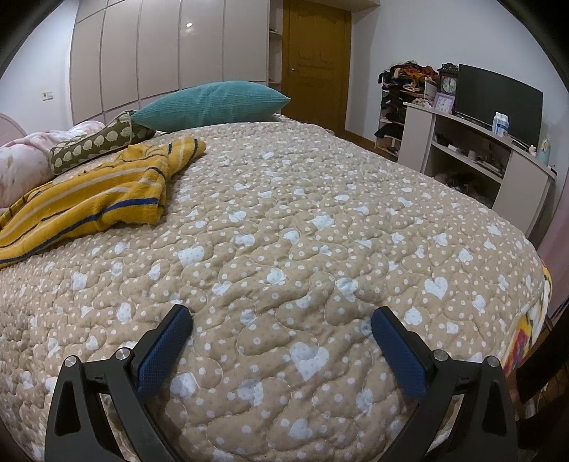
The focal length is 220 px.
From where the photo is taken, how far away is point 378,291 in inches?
4.48

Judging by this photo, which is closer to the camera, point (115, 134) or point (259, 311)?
point (259, 311)

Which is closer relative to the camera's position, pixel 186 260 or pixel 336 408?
pixel 336 408

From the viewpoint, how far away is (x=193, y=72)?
144.5 centimetres

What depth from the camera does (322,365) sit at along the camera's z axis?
0.083 metres

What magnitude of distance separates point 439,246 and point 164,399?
196mm

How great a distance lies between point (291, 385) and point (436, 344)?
76mm

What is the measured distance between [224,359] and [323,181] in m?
0.197

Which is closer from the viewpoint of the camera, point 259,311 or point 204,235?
point 259,311

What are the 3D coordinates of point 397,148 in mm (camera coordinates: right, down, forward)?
(1198, -997, 1874)

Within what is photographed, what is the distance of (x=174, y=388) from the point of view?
0.072 metres

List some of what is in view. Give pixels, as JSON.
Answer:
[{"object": "TV", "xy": [498, 103]}]

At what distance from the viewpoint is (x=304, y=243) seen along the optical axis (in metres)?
0.144

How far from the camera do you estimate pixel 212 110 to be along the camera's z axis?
45.5 cm

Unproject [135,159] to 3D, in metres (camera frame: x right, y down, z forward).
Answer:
(-0.218, -0.129, 0.257)

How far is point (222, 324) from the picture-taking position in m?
0.100

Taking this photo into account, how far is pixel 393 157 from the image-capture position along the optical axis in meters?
1.883

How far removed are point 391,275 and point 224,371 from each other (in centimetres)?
10.8
